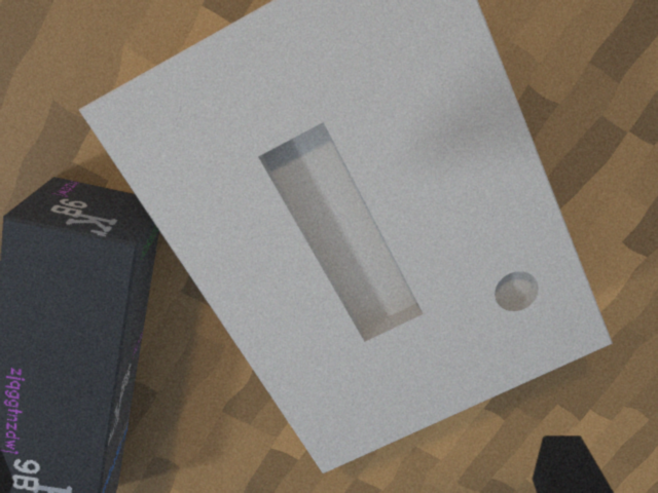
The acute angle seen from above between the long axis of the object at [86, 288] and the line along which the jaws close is 76°.
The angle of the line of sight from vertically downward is 22°.
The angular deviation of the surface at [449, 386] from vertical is 90°.
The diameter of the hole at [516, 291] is 14 mm.
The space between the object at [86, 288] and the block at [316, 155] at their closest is 7 mm.
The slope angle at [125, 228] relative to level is 90°.
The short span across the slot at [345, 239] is 20 mm.
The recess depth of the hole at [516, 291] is 6 mm.
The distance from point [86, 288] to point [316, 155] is 77 mm.
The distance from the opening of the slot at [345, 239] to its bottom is 8 mm.
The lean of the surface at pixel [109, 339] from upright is 90°.
